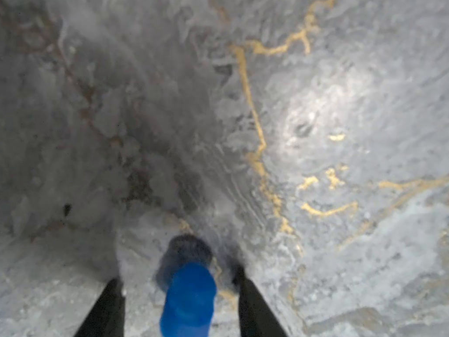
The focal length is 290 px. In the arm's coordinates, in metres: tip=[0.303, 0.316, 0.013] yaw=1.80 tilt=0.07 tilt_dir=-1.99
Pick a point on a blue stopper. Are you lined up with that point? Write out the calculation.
Blue stopper: pixel (188, 306)
Where the gripper would land: (188, 298)
Offset right in the image ≈ 0.001 m
Offset up in the image ≈ 0.007 m, ignoring height (the point only appears below the landing spot because of the viewpoint)
Image right, in the arm's axes = (cos(yaw), sin(yaw)) = (cos(1.80), sin(1.80)) = (-0.227, 0.974)
Image up, in the arm's axes = (-sin(yaw), cos(yaw)) = (-0.974, -0.227)
Move = offset right · image right + offset up · image up = 0.001 · (-0.227, 0.974) + 0.007 · (-0.974, -0.227) = (-0.007, -0.001) m
New position = tip + move = (0.303, 0.316) + (-0.007, -0.001) = (0.296, 0.315) m
Length of the move = √((-0.007)² + (-0.001)²) = 0.007 m
Lined up (within 0.02 m)? 0.007 < 0.02, so yes
